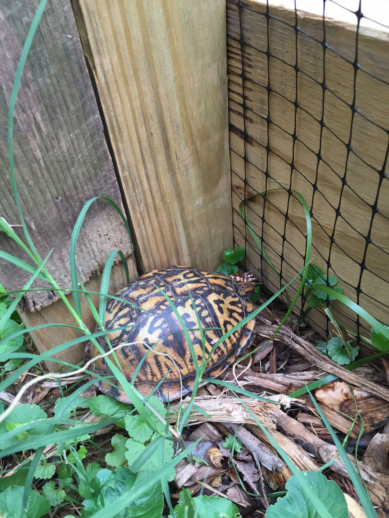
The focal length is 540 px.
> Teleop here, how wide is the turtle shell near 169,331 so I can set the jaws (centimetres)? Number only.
10.3
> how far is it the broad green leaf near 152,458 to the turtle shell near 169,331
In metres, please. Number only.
0.113
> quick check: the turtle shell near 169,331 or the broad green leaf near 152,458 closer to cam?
broad green leaf
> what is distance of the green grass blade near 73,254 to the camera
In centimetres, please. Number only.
35.6
